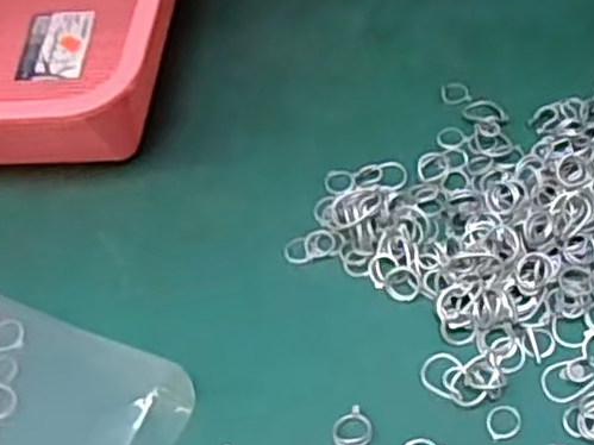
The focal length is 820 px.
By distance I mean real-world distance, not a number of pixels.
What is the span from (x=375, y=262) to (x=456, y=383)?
0.303ft

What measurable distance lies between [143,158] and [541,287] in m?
0.272

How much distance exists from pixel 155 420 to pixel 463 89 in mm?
289

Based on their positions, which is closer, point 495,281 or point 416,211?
point 495,281

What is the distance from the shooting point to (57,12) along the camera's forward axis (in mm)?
660

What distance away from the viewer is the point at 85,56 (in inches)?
25.16

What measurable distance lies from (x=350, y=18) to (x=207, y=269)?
0.762ft

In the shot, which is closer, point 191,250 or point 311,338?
point 311,338

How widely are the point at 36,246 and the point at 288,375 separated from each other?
0.599 feet

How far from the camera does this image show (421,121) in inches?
21.44

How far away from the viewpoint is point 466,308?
1.438 ft

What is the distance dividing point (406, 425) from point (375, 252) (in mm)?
109

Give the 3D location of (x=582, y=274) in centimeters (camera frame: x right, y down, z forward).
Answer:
(16.0, 2.8, 44.2)

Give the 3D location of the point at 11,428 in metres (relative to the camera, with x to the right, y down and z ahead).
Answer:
(-0.144, 0.109, 0.465)

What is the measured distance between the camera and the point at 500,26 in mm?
596

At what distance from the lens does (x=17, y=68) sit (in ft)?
2.092

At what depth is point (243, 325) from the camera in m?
0.473

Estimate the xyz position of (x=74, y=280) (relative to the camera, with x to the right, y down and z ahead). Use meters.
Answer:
(-0.124, 0.035, 0.519)

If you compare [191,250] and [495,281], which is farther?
[191,250]

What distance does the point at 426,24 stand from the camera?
60.8 centimetres

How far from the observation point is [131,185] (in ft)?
1.835
